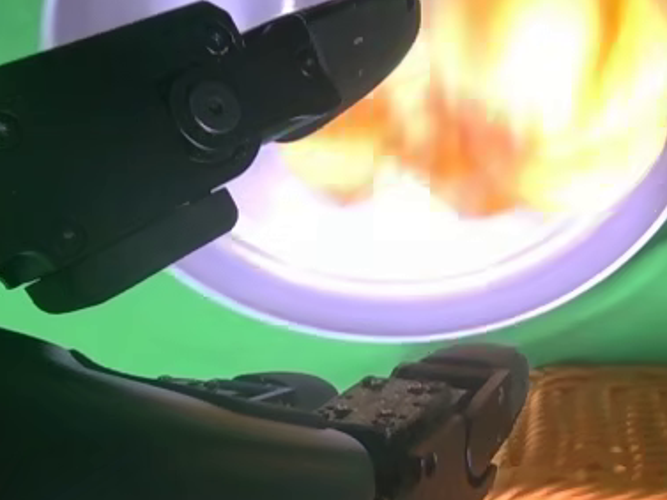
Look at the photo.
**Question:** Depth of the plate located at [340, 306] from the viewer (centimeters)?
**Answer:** 28.5 cm.

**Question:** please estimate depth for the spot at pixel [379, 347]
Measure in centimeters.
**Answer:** 30.9 cm.

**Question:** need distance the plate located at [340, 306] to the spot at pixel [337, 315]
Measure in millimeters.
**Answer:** 4 mm.

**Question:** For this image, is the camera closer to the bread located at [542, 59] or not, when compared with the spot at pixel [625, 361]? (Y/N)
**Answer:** Y.

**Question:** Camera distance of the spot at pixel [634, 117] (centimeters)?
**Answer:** 20.4 cm.

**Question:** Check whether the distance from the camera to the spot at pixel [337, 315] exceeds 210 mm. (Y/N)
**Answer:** Y.

